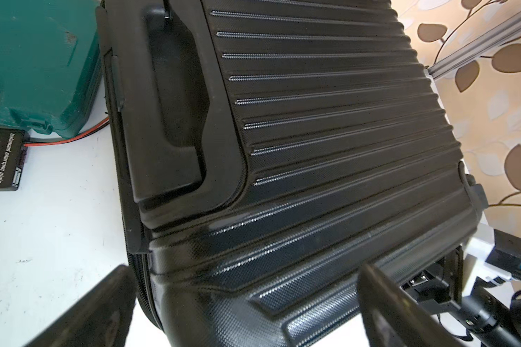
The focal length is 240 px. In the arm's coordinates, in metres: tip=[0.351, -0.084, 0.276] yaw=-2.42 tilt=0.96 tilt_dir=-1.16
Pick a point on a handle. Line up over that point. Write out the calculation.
Handle: pixel (168, 168)
Spot straight below the gripper: (213, 270)
Offset right in the picture: about -0.031 m
Offset up in the picture: about 0.055 m
Picture right, in the arm's axes = (cos(yaw), sin(yaw)) = (cos(-2.42), sin(-2.42)) = (-0.751, -0.661)
Picture up, in the arm's axes = (-sin(yaw), cos(yaw)) = (0.661, -0.751)
Move = offset right * picture right + offset up * picture up = -0.031 * (-0.751, -0.661) + 0.055 * (0.661, -0.751) = (0.060, -0.021) m
Goal = tip + move = (0.351, -0.084) + (0.060, -0.021) = (0.411, -0.105) m
Distance to move = sqrt(0.060^2 + (-0.021)^2) = 0.064 m
Already lined up (within 0.02 m)? 0.064 >= 0.02, so no
